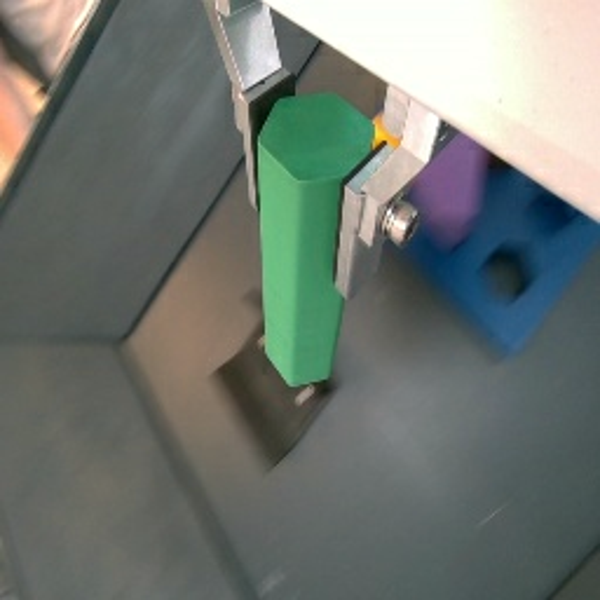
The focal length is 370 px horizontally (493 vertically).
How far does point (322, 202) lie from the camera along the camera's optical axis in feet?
0.388

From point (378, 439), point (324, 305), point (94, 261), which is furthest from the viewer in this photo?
point (94, 261)

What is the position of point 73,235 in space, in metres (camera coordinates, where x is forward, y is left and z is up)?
(0.517, 0.313, 0.069)

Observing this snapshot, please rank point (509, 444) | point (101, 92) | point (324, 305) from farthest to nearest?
point (101, 92), point (509, 444), point (324, 305)

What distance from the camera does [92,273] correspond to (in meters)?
0.539

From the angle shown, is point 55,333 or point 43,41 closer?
point 55,333

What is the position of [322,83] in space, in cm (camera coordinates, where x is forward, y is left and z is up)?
(48.7, -3.9, 21.7)

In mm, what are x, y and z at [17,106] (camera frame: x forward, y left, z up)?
(733, 558, 293)

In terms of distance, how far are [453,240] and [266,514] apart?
0.339 meters

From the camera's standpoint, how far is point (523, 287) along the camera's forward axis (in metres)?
0.376

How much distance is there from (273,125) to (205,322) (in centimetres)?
43.0

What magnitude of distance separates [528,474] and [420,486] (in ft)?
0.349

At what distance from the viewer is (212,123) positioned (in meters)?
0.499

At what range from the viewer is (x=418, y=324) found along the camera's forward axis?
41.9 cm

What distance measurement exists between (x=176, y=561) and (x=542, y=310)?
0.461 m

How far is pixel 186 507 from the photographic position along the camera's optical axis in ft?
1.599

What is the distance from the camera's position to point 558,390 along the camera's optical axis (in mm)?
362

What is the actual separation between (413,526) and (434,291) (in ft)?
0.650

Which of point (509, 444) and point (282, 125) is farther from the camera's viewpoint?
point (509, 444)

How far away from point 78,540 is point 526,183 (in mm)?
580

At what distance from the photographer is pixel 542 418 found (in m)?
0.366

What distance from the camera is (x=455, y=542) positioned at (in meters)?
0.388

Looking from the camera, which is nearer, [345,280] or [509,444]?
[345,280]
